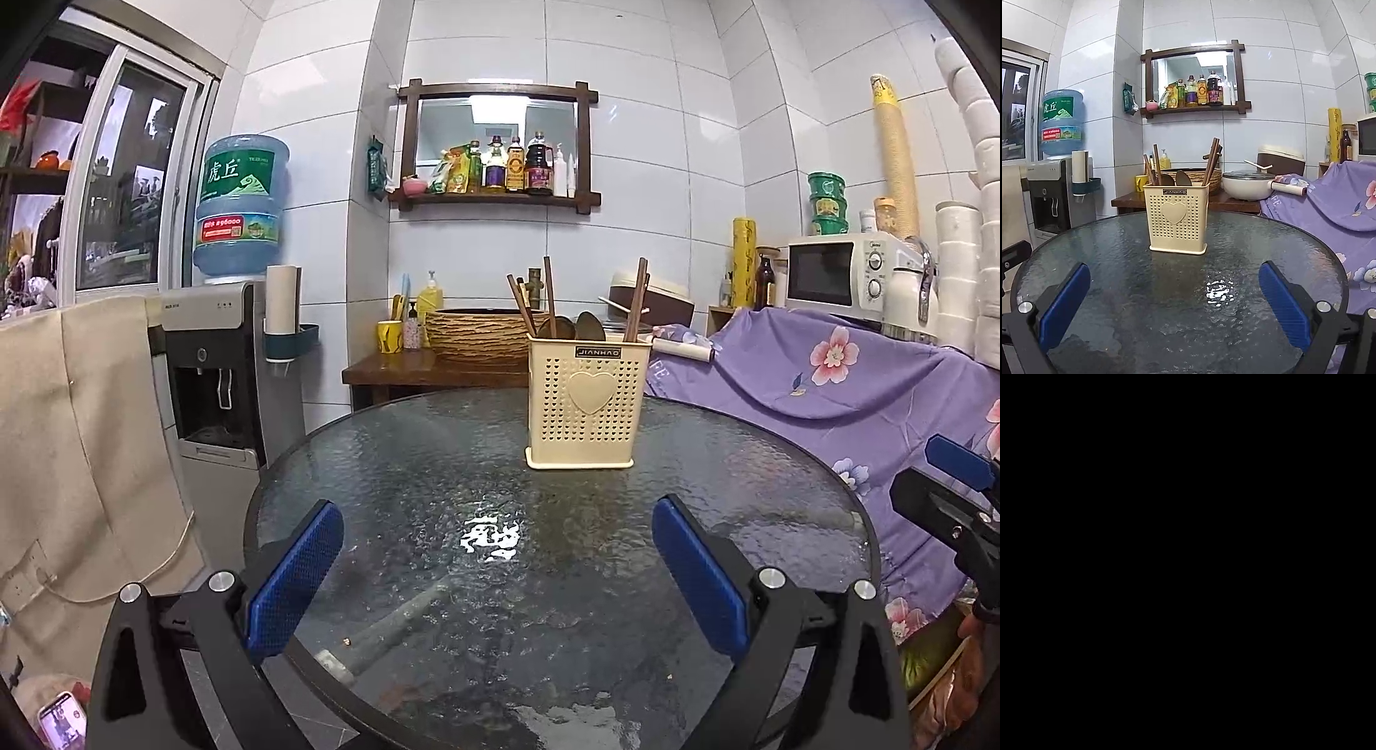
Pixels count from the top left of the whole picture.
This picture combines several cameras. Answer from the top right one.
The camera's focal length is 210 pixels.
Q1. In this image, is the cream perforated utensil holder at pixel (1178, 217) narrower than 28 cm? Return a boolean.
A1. true

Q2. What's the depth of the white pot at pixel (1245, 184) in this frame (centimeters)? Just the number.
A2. 94.6

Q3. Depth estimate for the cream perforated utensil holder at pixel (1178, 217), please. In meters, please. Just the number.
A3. 0.459

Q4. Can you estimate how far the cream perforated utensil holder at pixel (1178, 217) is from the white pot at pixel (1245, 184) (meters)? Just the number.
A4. 0.599

